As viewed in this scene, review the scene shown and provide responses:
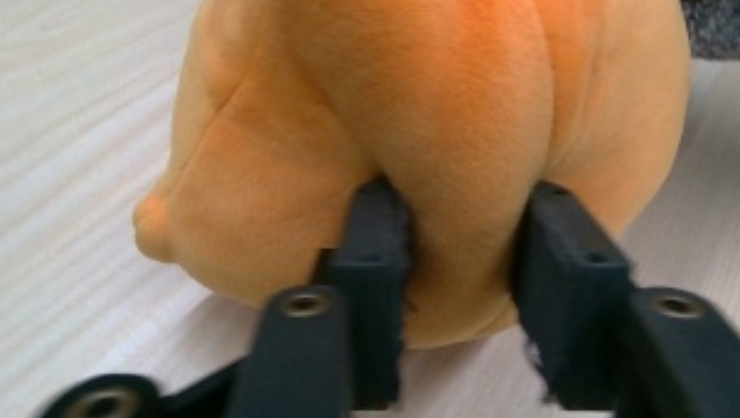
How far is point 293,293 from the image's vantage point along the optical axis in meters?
0.075

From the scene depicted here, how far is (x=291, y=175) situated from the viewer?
98 millimetres

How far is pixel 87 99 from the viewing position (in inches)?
8.28

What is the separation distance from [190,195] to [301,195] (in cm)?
2.3

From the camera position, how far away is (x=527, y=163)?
8.6 centimetres

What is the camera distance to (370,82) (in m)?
0.082

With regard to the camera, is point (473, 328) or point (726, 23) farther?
point (726, 23)

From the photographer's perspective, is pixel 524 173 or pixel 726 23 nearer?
pixel 524 173

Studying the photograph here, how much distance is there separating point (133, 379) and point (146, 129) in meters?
0.155

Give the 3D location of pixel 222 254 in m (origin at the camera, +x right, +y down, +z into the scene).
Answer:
(-0.029, 0.009, 0.107)

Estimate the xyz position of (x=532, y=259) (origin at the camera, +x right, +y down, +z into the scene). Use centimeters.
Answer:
(2.7, 0.8, 8.6)

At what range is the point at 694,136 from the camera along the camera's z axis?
0.722 ft

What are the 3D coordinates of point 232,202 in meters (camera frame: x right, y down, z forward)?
(-0.025, -0.001, 0.102)

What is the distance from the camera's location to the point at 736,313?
16.7 centimetres

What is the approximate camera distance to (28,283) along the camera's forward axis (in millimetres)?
162

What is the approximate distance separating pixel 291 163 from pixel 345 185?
0.010 m

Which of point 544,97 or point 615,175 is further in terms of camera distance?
point 615,175

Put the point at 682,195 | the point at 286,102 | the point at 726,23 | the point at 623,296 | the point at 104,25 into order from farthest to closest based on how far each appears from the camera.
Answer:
the point at 104,25 > the point at 682,195 > the point at 726,23 > the point at 286,102 > the point at 623,296

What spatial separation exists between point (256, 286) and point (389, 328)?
0.134 ft

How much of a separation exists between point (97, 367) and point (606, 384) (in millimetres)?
129

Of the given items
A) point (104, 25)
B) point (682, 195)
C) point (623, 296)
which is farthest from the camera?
point (104, 25)

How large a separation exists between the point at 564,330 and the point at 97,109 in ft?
0.637

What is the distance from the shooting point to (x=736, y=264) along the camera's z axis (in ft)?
0.587
